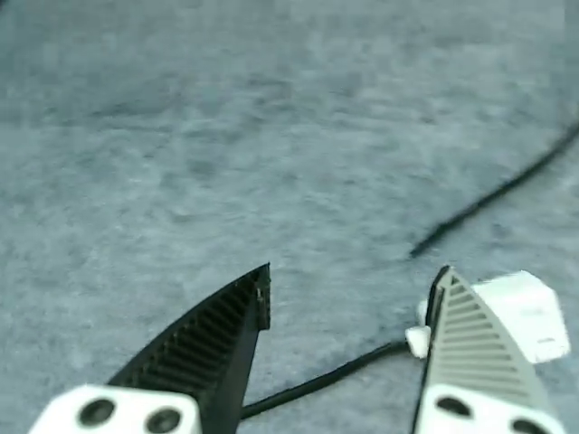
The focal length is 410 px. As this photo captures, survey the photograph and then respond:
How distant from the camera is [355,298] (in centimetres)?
17.5

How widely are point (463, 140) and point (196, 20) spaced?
0.369 feet

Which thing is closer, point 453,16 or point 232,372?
point 232,372

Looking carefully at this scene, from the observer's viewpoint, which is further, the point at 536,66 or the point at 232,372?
the point at 536,66

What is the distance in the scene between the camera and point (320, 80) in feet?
0.520

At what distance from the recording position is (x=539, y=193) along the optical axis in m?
0.163

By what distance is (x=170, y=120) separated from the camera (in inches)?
6.46

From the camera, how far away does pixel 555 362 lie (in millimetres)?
178

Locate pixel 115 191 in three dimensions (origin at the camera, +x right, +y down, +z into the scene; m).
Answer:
(-0.069, -0.009, 0.171)

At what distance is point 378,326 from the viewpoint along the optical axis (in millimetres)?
177

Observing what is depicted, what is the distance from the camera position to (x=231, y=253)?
6.81 inches

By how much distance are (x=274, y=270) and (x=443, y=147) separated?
0.276 feet

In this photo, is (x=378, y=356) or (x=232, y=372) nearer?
(x=232, y=372)

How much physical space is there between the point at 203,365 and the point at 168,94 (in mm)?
111

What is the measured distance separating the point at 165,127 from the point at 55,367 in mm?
122

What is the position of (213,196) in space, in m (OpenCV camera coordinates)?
(-0.028, -0.007, 0.169)

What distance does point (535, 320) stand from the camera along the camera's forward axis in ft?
0.486

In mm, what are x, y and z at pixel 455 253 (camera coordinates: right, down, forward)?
(71, 17, 170)

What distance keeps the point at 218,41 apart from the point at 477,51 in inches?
3.83

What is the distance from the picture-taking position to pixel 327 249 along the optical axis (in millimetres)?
170

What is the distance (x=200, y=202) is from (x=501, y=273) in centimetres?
12.8
